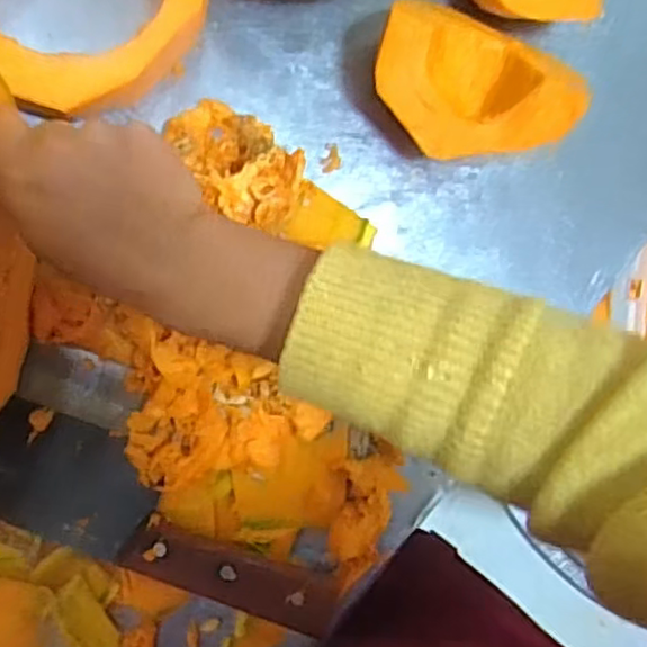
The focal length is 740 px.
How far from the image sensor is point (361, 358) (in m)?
0.267

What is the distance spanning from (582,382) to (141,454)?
24.4cm

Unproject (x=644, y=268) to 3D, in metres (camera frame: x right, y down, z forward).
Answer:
(0.223, -0.040, 0.550)

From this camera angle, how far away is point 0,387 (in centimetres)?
35.0

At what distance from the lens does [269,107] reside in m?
0.449

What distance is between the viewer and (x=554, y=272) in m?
0.477

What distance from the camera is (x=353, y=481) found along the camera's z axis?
0.432 m

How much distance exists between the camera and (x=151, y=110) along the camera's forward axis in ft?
1.413

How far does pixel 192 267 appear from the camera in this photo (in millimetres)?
299

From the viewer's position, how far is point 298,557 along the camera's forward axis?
1.451 ft

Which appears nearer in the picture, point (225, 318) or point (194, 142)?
point (225, 318)

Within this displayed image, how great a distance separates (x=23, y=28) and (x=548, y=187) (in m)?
0.337

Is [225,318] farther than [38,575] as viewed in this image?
No

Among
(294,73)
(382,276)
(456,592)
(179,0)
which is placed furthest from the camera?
(456,592)

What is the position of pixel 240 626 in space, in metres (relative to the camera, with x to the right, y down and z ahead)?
(-0.049, 0.175, 0.430)

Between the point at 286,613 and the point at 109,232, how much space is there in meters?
0.226

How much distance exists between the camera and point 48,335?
39.8 cm

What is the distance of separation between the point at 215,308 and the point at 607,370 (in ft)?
0.473

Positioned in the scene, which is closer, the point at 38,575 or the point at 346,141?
the point at 38,575

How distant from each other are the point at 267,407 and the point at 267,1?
25.0 cm

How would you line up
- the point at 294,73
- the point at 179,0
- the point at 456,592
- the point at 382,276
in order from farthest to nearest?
the point at 456,592 > the point at 294,73 > the point at 179,0 > the point at 382,276

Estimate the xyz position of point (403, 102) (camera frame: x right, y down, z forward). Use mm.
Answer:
(43, -123, 415)

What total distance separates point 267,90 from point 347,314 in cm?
23.2
